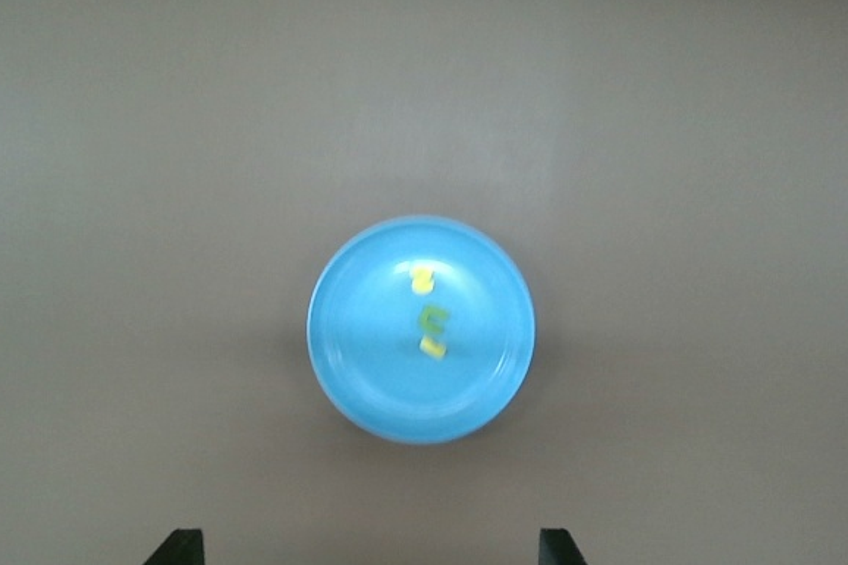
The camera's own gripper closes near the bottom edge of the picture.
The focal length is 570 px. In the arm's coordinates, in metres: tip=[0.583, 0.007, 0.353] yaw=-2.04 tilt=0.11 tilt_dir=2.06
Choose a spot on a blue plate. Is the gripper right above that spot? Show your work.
Blue plate: pixel (423, 316)
Where the gripper would land: (422, 326)
Error right in the picture ≈ 0.001 m
Error up in the picture ≈ 0.009 m
Picture right, in the arm's axes = (cos(yaw), sin(yaw)) = (cos(-2.04), sin(-2.04)) = (-0.452, -0.892)
Picture up, in the arm's axes = (-sin(yaw), cos(yaw)) = (0.892, -0.452)
Move = error right * picture right + error up * picture up = 0.001 * (-0.452, -0.892) + 0.009 * (0.892, -0.452) = (0.008, -0.005) m
New position = tip + move = (0.583, 0.007) + (0.008, -0.005) = (0.591, 0.002) m
Distance to move = sqrt(0.008^2 + (-0.005)^2) = 0.009 m
Lined up (within 0.02 m)? 0.009 < 0.02, so yes
